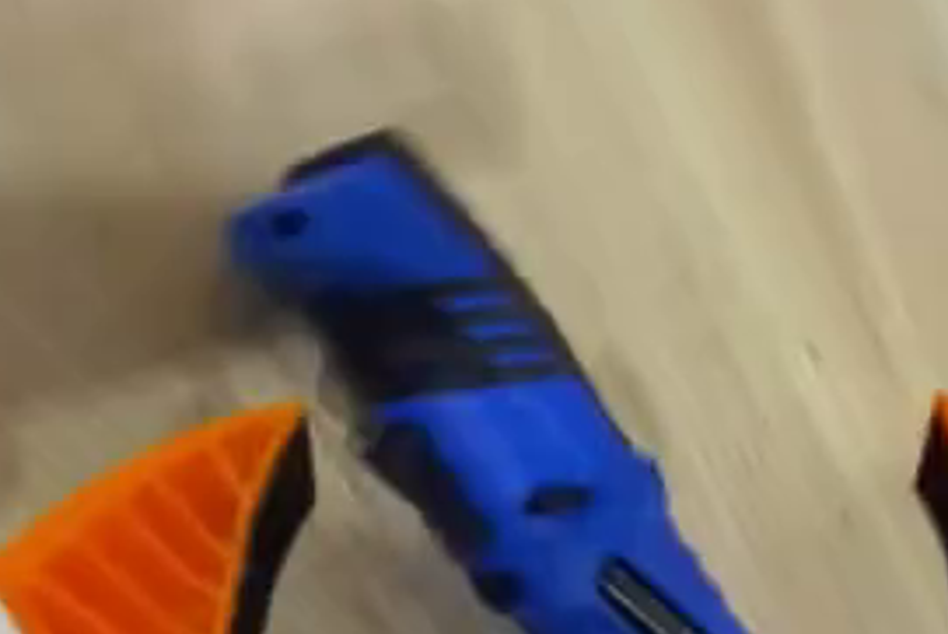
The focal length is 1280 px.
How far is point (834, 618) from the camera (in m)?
0.38
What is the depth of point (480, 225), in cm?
28.1
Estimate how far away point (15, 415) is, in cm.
26.1
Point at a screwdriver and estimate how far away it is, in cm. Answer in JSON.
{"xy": [512, 516], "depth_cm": 27.8}
